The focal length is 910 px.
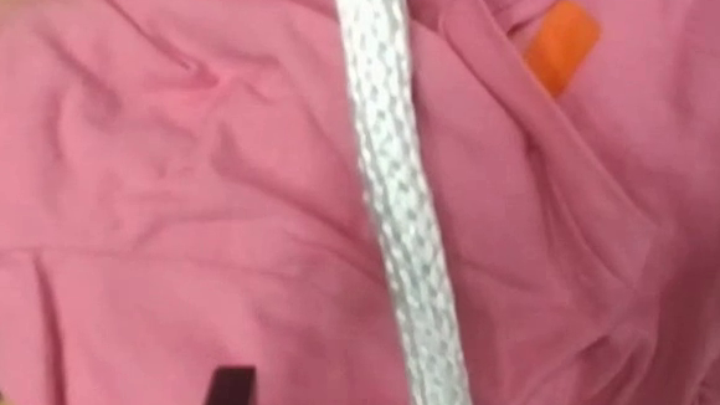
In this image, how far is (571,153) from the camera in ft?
0.636

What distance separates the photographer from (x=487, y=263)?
0.666 ft

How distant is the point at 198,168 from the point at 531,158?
0.073 metres

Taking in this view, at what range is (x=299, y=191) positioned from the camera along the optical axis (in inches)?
7.88

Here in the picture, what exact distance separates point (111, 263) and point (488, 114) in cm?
8.7

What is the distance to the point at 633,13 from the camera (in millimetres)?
197

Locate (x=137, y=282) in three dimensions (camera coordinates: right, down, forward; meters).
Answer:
(-0.049, 0.018, 0.197)

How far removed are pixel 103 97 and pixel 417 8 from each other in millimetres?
70

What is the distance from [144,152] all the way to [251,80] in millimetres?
28

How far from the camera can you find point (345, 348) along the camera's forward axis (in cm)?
20.4

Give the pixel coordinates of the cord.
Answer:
[391, 145]

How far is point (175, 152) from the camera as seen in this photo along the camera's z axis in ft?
0.652

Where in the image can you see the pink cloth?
[178,195]

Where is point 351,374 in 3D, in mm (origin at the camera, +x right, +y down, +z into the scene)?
(-2, 39, 205)

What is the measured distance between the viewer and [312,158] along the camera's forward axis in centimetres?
20.0

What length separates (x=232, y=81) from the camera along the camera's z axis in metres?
0.202
